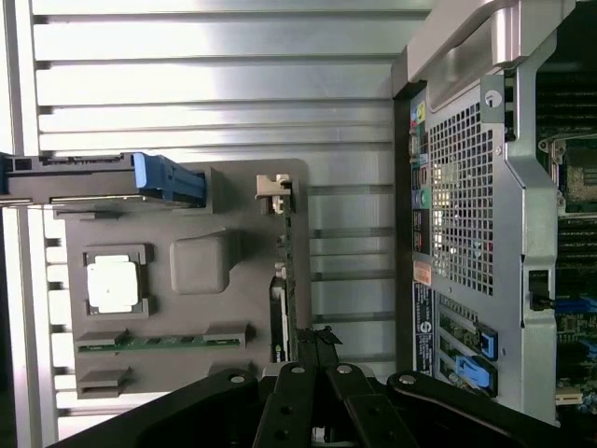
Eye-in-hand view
How far from the camera would you say pixel (x=233, y=280) is in inches? Roughly is fine.
13

Taking 8 inches as the threshold, is pixel (x=159, y=245) beyond it from the camera? True or false?
True

How far is it from pixel (x=415, y=307) over to pixel (x=447, y=257) in inches? Roughly is fine.
3

Is pixel (x=447, y=257) more in the foreground than pixel (x=541, y=133)? True or false?
True

What distance is pixel (x=196, y=192) from the camera at in inches? Roughly is fine.
10

Find the depth of pixel (x=478, y=94). (in inches) Roughly is fine.
8

